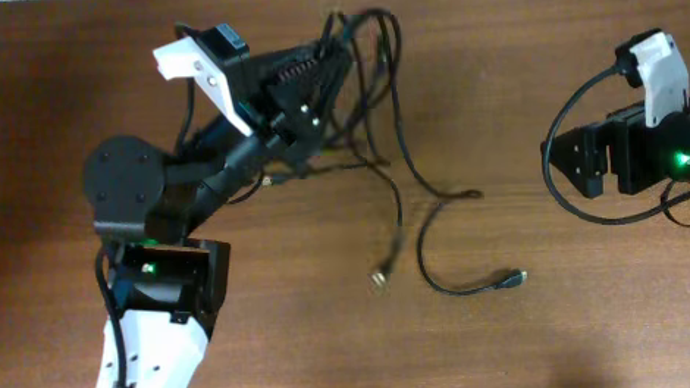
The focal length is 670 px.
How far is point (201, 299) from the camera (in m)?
0.52
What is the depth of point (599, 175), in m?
0.59
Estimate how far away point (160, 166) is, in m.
0.45
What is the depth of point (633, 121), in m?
0.57
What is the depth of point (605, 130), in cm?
57.9
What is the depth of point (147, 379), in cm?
46.9
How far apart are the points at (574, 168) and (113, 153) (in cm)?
39.1
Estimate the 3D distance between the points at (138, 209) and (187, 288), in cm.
8.4
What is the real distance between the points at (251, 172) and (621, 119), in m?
0.32
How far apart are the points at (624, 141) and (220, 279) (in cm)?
35.5
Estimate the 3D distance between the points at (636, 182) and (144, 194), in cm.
39.9
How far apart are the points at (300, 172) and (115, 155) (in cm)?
14.3
